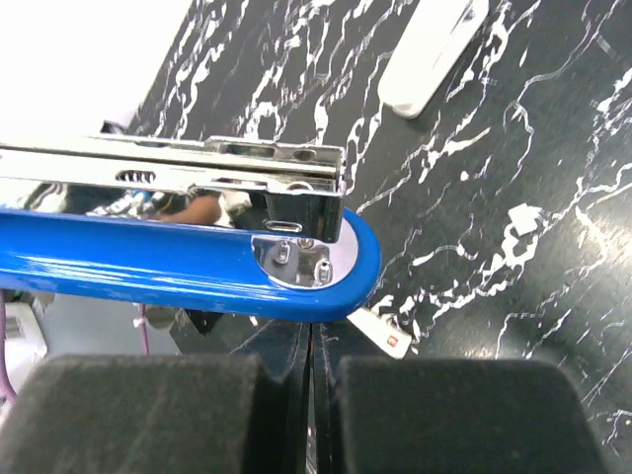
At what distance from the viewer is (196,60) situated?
0.520 meters

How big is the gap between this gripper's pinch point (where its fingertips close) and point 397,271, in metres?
0.186

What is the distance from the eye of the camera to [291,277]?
0.310 ft

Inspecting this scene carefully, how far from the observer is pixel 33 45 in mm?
507

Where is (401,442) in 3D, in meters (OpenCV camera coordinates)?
(0.006, 0.015, 0.029)

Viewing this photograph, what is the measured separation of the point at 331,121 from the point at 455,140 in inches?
4.96

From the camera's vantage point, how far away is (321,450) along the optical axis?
0.063m

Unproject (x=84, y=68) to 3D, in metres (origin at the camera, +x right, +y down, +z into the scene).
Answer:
(-0.337, -0.250, 0.556)

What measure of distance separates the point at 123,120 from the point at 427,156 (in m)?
0.522

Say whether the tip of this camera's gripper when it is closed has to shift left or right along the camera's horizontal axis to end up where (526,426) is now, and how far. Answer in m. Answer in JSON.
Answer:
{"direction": "right", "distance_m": 0.018}

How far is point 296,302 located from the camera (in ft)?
0.303

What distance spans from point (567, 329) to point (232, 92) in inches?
16.46

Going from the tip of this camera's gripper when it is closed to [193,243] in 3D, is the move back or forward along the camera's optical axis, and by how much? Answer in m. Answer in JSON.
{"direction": "back", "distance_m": 0.052}

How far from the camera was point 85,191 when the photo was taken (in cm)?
8.9

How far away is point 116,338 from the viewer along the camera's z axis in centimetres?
55.0

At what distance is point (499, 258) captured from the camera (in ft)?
0.916

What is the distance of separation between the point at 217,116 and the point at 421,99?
10.57 inches

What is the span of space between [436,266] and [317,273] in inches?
8.97

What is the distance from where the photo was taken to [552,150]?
26.8 centimetres

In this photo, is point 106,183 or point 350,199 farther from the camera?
point 350,199

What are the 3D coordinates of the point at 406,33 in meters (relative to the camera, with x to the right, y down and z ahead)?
(0.069, -0.159, 0.294)

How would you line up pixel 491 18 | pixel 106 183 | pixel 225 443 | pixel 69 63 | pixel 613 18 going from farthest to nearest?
pixel 69 63 → pixel 491 18 → pixel 613 18 → pixel 106 183 → pixel 225 443

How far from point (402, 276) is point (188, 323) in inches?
10.87

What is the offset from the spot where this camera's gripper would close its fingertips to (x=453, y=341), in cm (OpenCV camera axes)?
(10.5, 5.6, 14.1)

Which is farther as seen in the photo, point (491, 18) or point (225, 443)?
point (491, 18)

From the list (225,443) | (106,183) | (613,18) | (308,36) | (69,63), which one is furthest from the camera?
(69,63)

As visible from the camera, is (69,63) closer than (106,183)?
No
